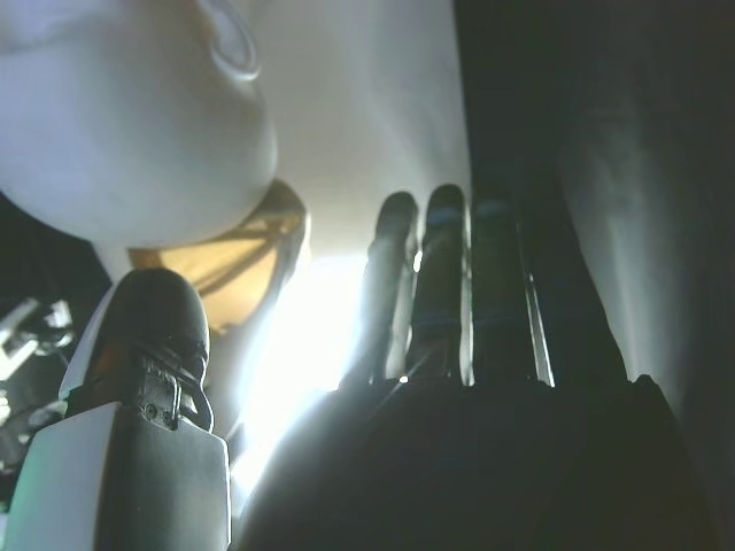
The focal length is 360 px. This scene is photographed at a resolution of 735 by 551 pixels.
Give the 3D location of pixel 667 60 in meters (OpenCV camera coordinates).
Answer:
(0.278, -0.220, 0.346)

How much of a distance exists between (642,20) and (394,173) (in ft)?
0.978

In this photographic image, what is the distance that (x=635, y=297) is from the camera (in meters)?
0.436

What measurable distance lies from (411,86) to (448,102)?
46 mm

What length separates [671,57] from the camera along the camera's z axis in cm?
34.5

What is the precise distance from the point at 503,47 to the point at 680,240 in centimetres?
29.3

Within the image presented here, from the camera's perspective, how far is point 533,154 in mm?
419

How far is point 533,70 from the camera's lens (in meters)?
0.386

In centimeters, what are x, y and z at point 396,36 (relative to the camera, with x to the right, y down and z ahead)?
(0.6, -26.2, 38.1)

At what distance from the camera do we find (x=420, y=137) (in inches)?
17.02

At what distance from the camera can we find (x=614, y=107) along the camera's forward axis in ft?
1.235

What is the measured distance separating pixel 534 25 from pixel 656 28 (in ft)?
0.383

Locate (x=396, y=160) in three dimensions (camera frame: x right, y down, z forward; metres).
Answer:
(0.007, -0.147, 0.447)

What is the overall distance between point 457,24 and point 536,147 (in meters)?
0.160

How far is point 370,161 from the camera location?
449mm

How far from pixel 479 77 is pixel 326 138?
0.189 m

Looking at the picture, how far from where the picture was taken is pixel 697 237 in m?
0.389

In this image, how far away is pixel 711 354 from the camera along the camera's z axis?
1.392 feet
